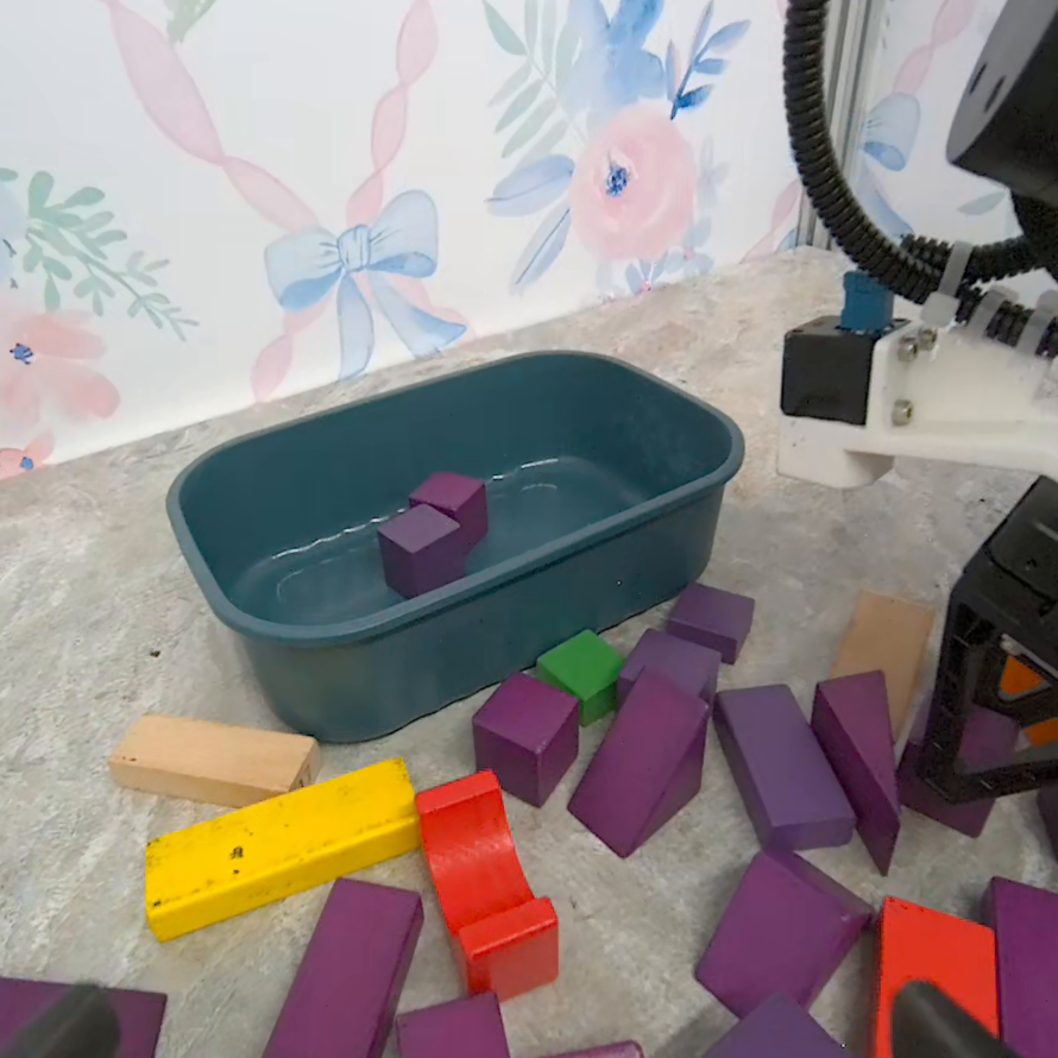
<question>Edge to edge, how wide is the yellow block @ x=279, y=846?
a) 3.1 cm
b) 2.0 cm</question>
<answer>a</answer>
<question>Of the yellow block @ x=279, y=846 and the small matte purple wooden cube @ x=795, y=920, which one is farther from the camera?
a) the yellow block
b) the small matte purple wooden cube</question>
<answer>a</answer>
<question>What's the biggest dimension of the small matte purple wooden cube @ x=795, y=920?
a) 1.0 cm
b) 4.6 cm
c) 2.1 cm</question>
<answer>b</answer>
